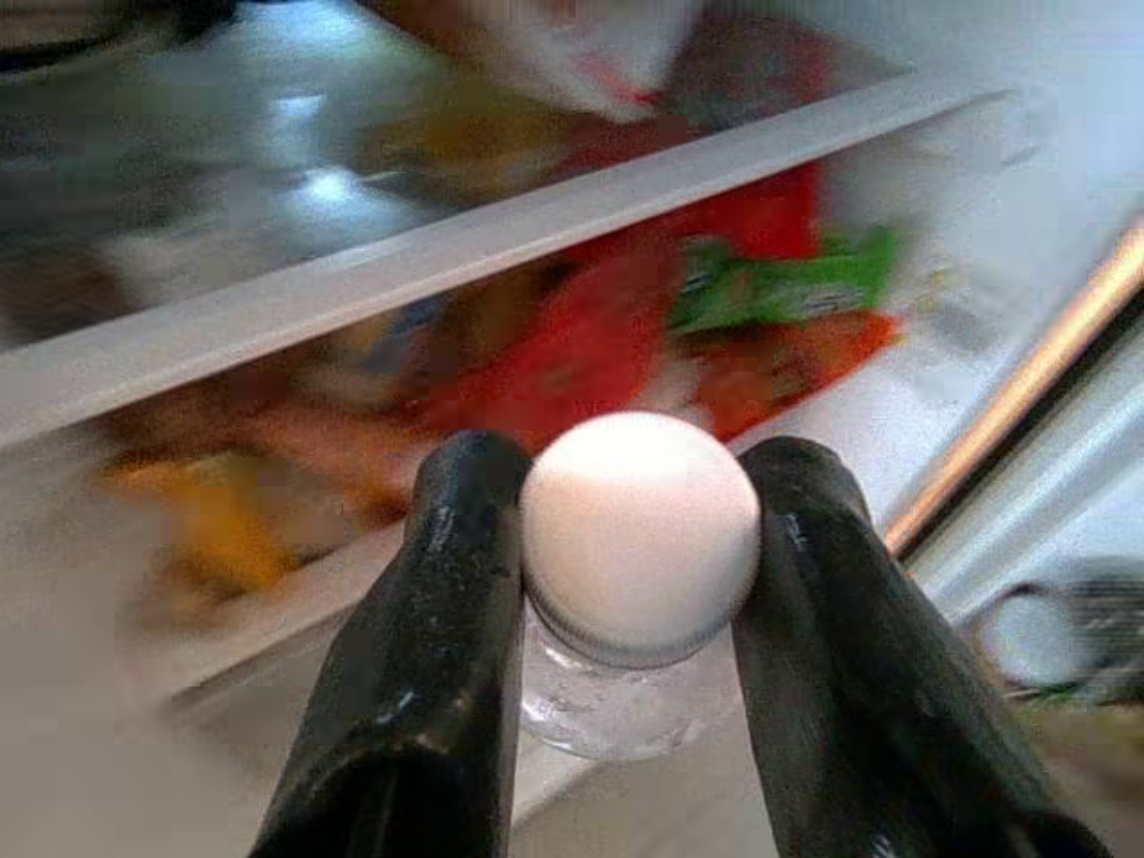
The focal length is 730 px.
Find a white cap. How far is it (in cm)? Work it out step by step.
Pixel: (640, 513)
Edges: (641, 413), (641, 665)
Size in pixels = 665 − 413 = 252 px
True size ≈ 2.9 cm
Depth = focal length × true size ÷ size in pixels = 730 × 2.9 ÷ 252 = 8.4 cm
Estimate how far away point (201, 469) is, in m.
0.348
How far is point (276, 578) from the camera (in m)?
0.384
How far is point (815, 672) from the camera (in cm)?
6.4
